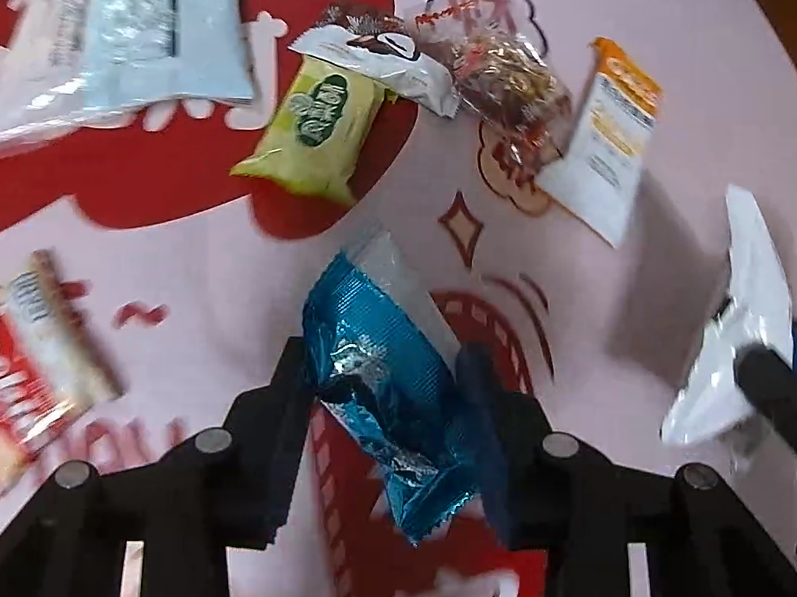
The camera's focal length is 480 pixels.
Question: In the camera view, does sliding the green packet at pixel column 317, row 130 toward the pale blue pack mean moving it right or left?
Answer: left

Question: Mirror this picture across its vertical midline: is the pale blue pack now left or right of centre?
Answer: right

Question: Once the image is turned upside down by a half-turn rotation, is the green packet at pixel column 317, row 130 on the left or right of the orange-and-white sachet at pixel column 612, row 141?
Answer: right

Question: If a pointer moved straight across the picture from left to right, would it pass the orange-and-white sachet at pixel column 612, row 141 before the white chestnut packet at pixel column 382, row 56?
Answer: no

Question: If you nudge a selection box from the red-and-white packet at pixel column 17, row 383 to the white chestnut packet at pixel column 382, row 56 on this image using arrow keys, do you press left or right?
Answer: right

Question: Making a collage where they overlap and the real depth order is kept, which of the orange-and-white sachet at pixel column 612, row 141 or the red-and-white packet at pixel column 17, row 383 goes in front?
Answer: the red-and-white packet

